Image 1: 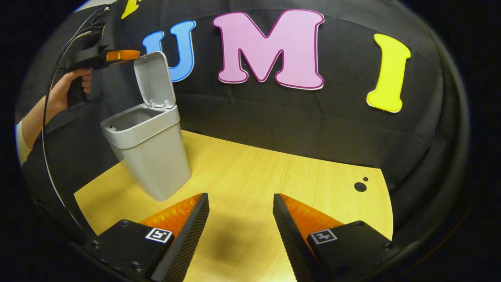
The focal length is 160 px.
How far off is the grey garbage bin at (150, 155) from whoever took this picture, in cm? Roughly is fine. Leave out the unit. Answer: 33
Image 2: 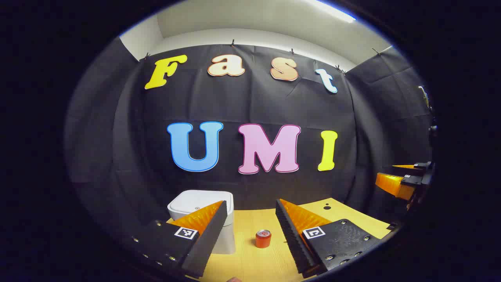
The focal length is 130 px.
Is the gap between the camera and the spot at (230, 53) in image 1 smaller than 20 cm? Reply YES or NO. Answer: NO
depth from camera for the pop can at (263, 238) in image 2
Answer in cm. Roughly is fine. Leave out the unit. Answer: 36
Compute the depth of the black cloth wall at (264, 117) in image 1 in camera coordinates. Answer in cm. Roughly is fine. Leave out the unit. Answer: 58
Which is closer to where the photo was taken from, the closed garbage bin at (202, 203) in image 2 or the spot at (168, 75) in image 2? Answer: closed garbage bin at (202, 203) in image 2
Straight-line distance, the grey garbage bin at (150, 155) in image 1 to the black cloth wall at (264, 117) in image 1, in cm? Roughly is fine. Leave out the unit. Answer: 42
